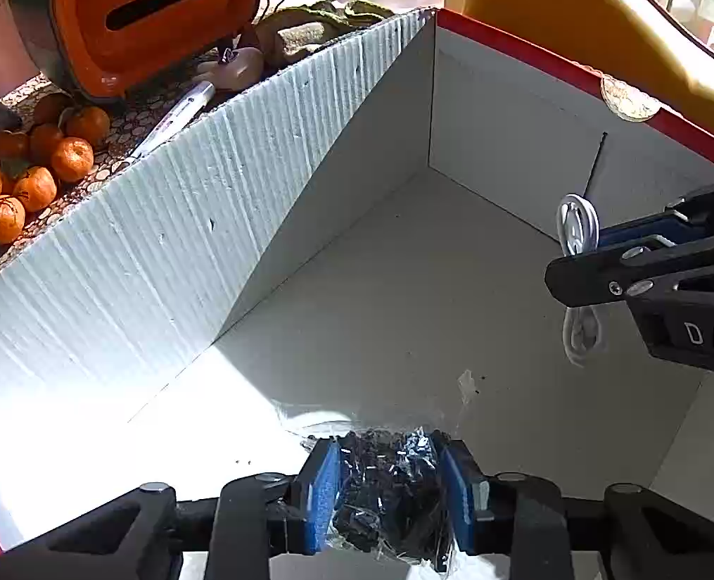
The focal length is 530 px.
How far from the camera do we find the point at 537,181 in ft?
0.841

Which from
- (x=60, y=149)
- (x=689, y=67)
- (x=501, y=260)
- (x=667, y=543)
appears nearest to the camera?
(x=667, y=543)

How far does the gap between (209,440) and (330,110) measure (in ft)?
0.502

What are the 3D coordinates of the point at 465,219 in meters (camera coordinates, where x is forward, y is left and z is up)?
(0.285, -0.059, 0.039)

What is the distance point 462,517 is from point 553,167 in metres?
0.196

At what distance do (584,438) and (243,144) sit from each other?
187mm

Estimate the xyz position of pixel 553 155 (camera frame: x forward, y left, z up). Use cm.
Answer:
(23.7, -9.4, 6.6)

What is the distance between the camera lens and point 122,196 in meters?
0.166

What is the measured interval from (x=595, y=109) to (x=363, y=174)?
12.0 cm

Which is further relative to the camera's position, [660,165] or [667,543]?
[660,165]

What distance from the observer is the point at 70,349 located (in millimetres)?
176

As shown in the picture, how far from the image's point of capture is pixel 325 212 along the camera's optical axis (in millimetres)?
259

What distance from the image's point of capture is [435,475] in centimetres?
14.0

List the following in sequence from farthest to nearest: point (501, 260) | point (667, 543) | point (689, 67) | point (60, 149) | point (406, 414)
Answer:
point (689, 67), point (60, 149), point (501, 260), point (406, 414), point (667, 543)

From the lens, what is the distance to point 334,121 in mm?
229

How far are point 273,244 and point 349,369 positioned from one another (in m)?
0.068

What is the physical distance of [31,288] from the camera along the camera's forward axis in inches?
5.98

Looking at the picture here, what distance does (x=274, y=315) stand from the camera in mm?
253

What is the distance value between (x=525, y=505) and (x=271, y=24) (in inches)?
15.33

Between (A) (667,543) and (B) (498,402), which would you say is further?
(B) (498,402)

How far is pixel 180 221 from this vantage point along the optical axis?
193 mm

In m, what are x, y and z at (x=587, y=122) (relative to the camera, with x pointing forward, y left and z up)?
(0.210, -0.101, 0.076)

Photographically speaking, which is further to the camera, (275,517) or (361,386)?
(361,386)
